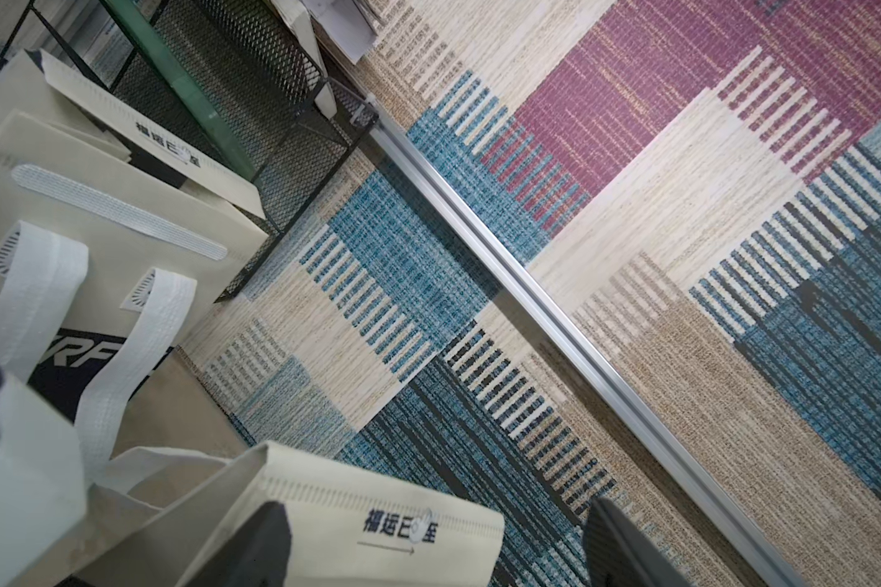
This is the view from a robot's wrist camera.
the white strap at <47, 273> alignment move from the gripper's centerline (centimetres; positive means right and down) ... [-16.3, -1.7]
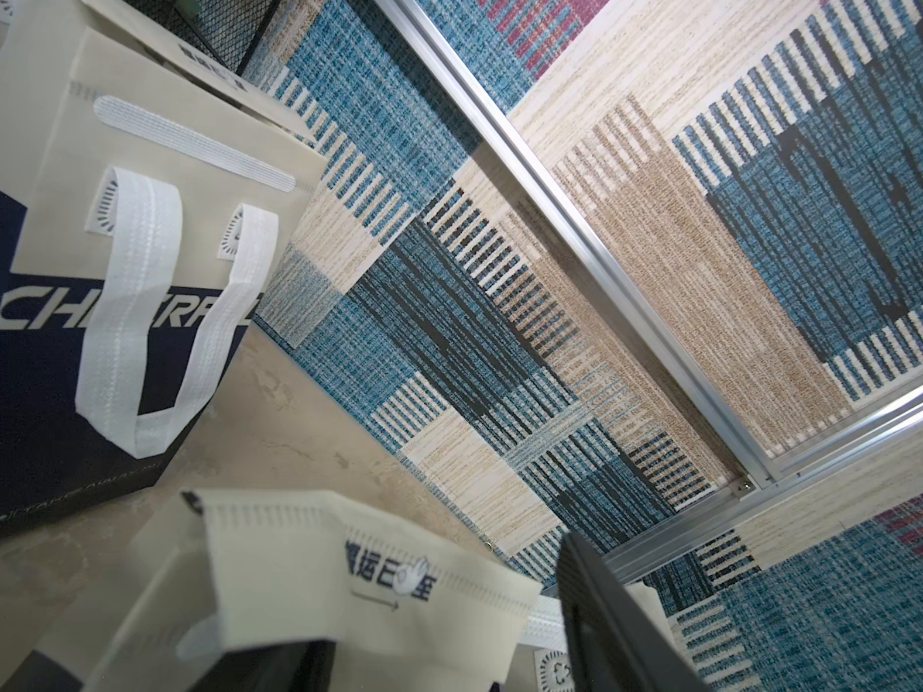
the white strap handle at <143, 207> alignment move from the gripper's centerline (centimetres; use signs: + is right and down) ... [-12.8, -6.0]
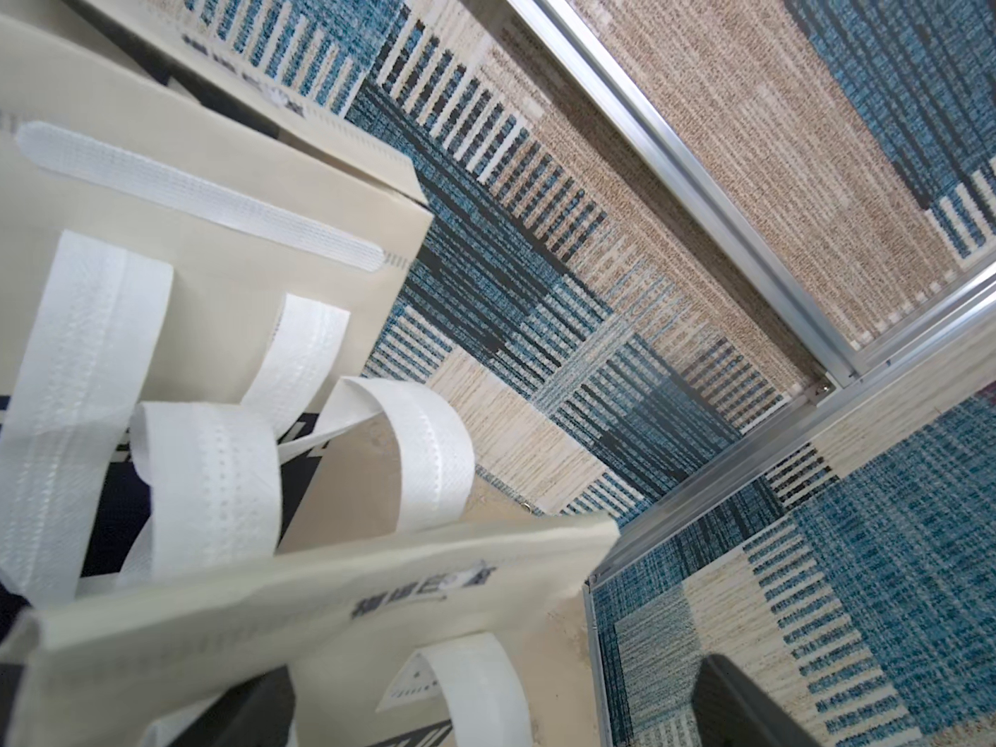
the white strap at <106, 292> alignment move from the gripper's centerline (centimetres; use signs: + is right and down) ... [-10.5, -5.9]
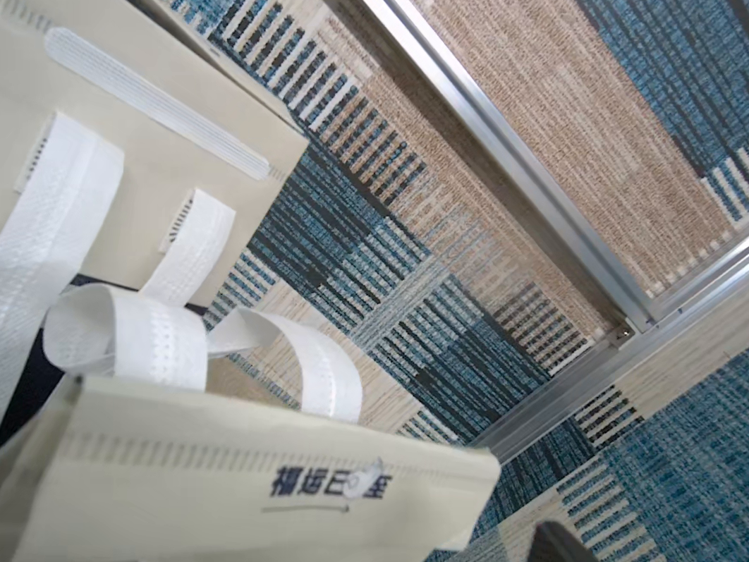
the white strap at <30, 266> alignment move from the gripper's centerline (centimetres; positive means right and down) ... [-9.7, -2.6]
